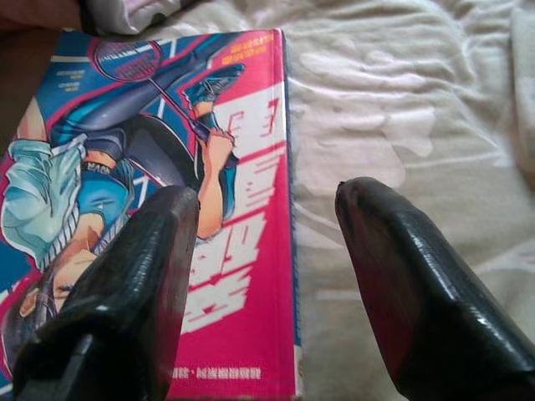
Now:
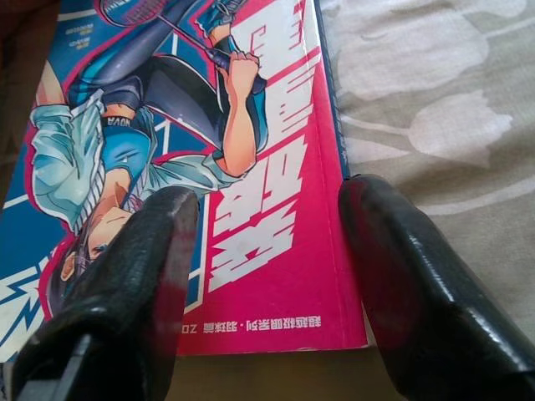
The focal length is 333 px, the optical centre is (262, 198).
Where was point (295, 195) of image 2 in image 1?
[251, 262]
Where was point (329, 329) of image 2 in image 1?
[267, 380]
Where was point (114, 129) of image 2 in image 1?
[94, 174]
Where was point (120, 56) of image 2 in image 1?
[108, 107]
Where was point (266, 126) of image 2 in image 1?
[233, 199]
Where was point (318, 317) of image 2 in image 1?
[258, 370]
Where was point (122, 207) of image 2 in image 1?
[92, 251]
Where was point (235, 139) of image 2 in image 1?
[205, 205]
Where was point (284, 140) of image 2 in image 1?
[247, 214]
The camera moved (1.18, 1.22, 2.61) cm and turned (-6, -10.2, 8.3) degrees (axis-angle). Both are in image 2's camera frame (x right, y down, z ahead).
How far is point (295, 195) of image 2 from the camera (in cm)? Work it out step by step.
Match in image 1: (251, 262)
Lens distortion: small
Corrected for the turn = (251, 262) rotated by (6, 10.2, -8.3) degrees = (317, 224)
Disparity in y = 224 - 195 = 29 px
Pixels from centre = 224 - 198 = 26 px
Depth = (focal length * move down - pixels from centre * move ahead) / disparity = (333 * 1.22 - 26 * 2.61) / 29 = (406.26 - 67.86) / 29 = 338.4 / 29 = 11.7 cm
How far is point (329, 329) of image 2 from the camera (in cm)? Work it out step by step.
Match in image 1: (267, 380)
Lens distortion: small
Corrected for the turn = (267, 380) rotated by (6, 10.2, -8.3) degrees = (349, 334)
Disparity in x = 349 - 329 = 20 px
Pixels from centre = 349 - 262 = 87 px
Depth = (focal length * move right - pixels from centre * move ahead) / disparity = (333 * 1.18 - 87 * 2.61) / 20 = (392.94 - 227.07) / 20 = 165.87 / 20 = 8.3 cm
